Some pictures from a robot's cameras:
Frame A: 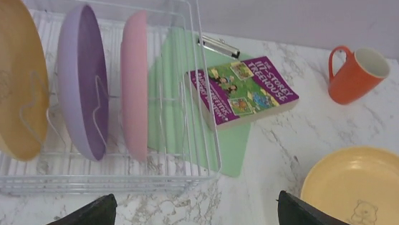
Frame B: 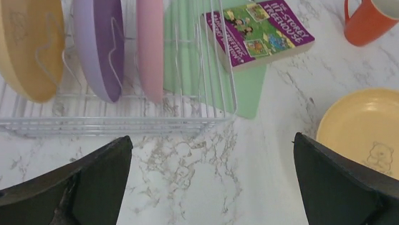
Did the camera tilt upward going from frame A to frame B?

no

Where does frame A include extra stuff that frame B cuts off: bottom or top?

top

